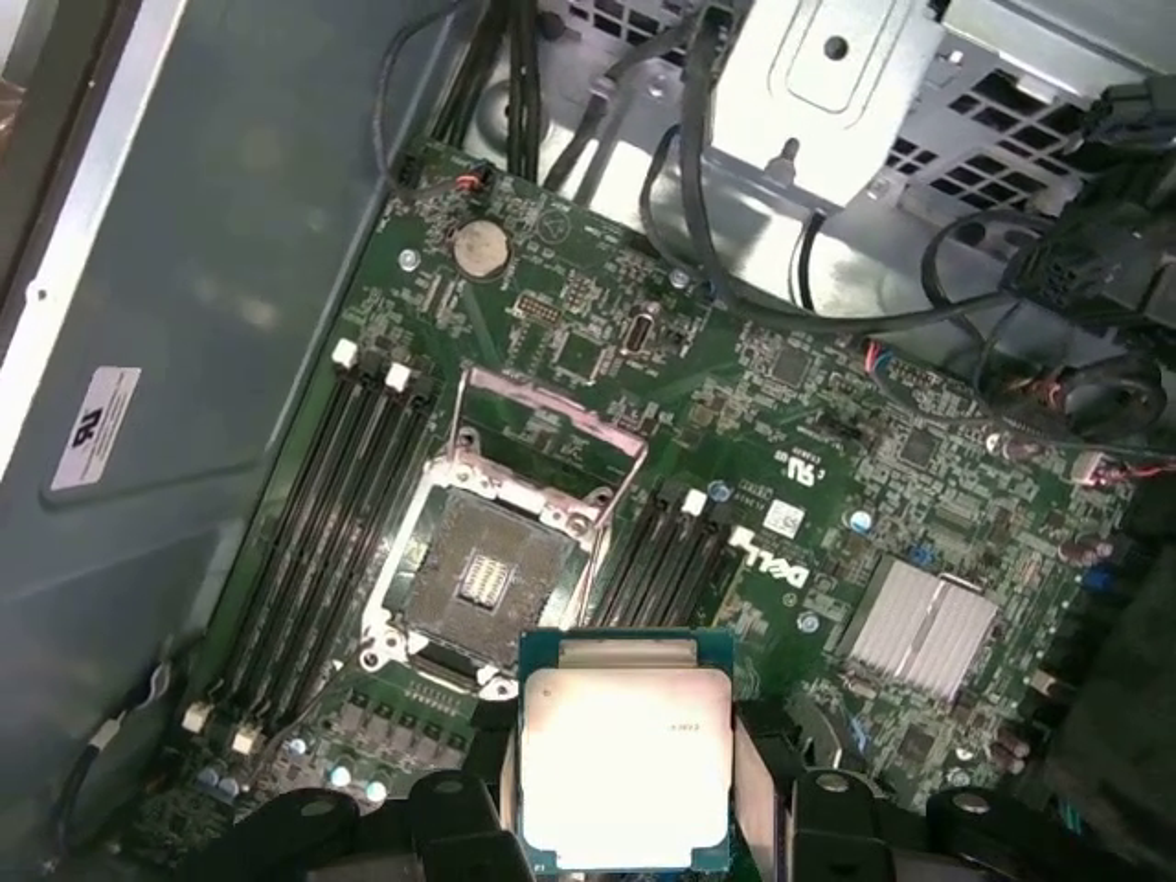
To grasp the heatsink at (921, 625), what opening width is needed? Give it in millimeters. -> 47
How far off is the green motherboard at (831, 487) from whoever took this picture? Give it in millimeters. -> 279
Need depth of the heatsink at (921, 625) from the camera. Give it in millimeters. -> 273
